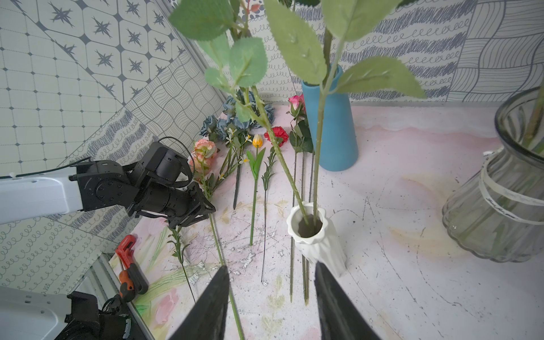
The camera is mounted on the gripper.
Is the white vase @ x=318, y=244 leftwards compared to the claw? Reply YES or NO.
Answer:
NO.
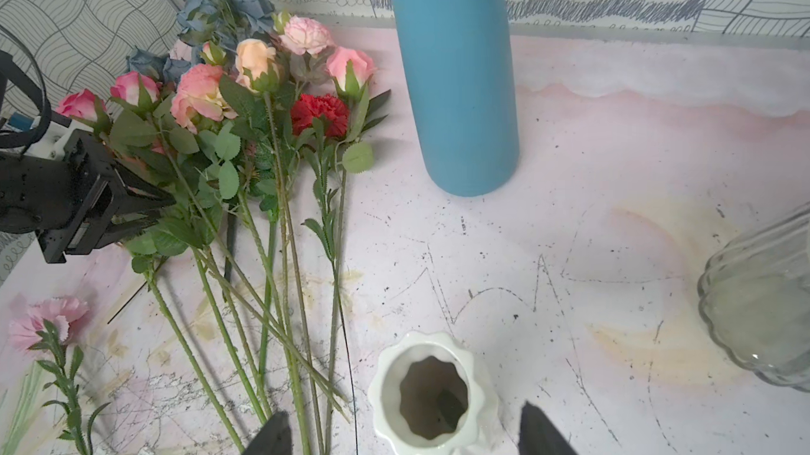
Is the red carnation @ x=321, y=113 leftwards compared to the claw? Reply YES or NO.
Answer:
YES.
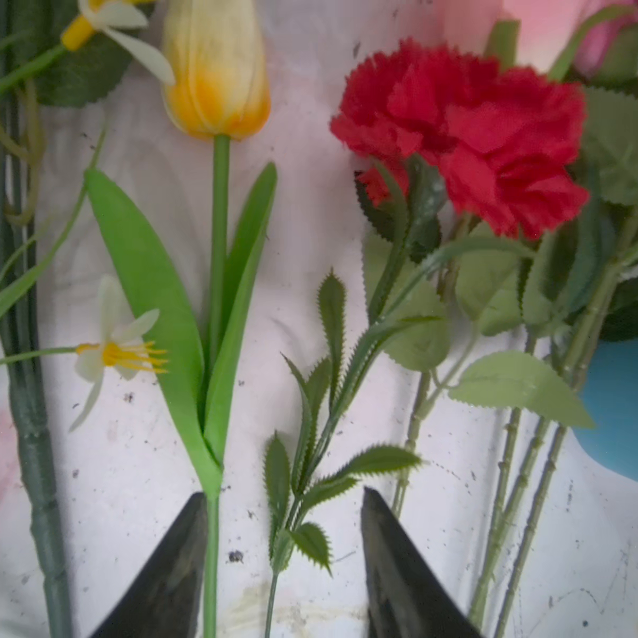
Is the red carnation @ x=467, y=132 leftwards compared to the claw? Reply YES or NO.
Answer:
NO.
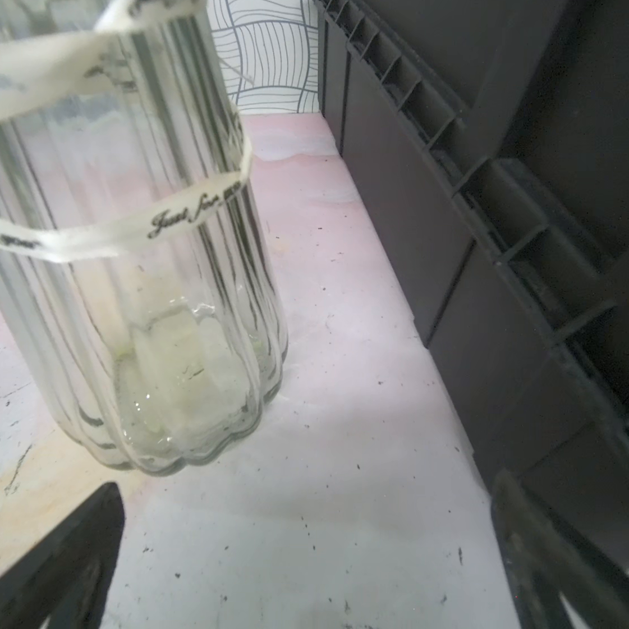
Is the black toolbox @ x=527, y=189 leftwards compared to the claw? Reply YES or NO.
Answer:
NO.
